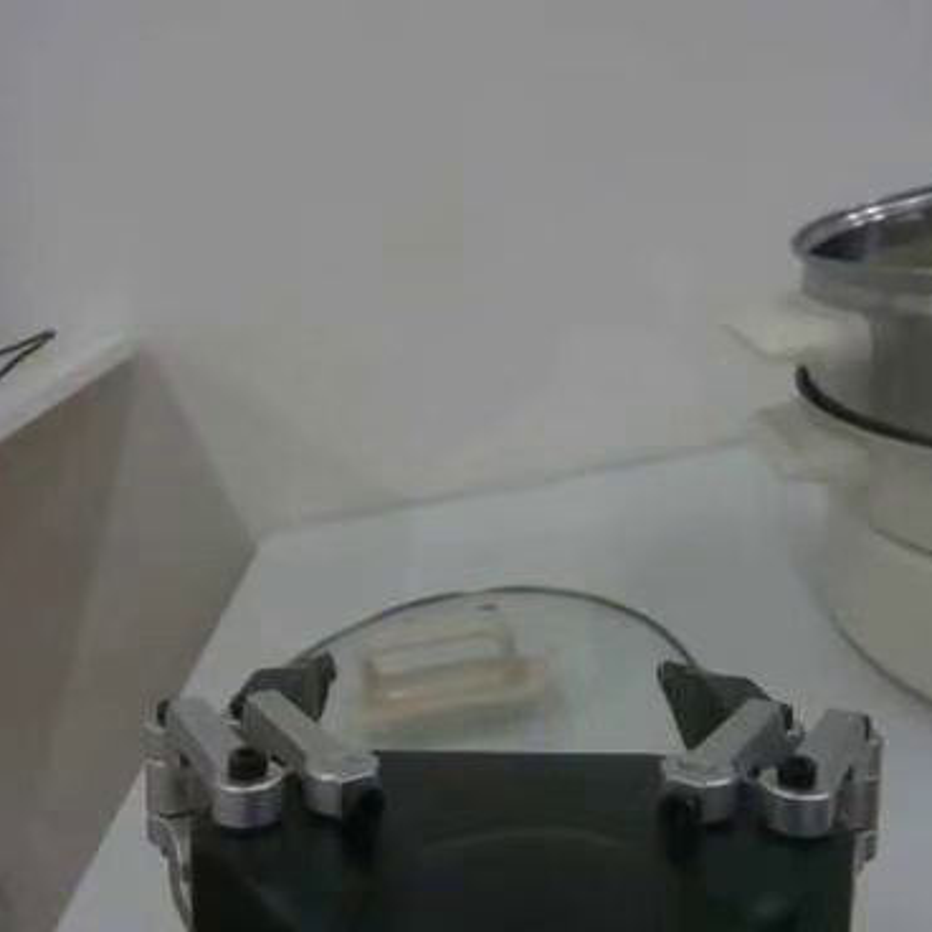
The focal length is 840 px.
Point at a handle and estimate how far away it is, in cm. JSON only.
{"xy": [793, 330], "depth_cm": 37.8}
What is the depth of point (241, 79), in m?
0.656
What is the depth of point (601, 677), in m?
0.486
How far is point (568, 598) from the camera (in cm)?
56.2
